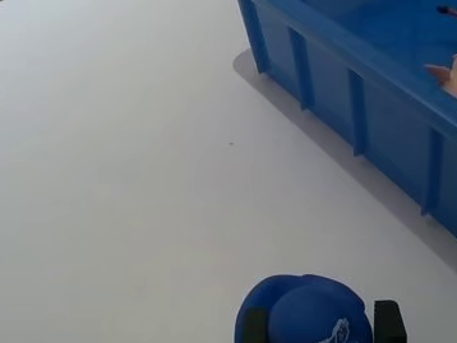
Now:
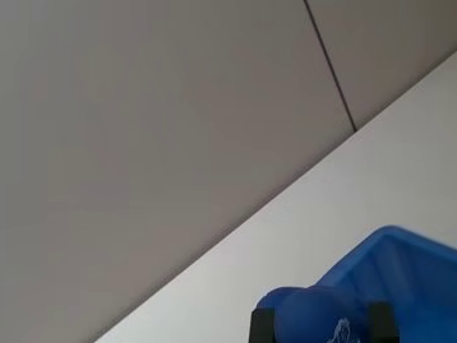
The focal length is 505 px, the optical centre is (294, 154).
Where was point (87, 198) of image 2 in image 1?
out of view
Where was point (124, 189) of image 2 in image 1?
out of view
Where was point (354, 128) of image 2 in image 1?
out of view
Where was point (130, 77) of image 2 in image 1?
out of view
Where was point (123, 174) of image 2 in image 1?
out of view
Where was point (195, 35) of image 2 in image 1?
out of view
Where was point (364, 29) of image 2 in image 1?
out of view
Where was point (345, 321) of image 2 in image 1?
on the gripper
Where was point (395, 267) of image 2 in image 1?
out of view
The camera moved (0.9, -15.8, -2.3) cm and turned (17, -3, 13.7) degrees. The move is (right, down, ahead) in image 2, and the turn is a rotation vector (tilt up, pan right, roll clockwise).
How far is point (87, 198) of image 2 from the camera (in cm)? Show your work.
Same point in image 1: out of view, so can't triangulate
Depth by eye ≈ 47.9 cm
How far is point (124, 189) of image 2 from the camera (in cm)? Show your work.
Same point in image 1: out of view, so can't triangulate
Depth by eye ≈ 50.0 cm
